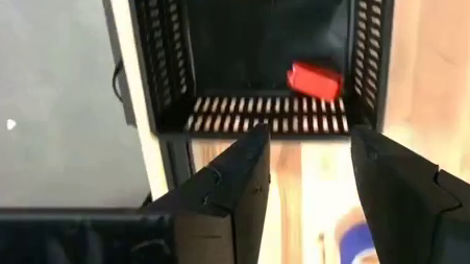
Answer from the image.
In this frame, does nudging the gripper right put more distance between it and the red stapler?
nope
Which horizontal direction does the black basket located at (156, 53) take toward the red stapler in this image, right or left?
right
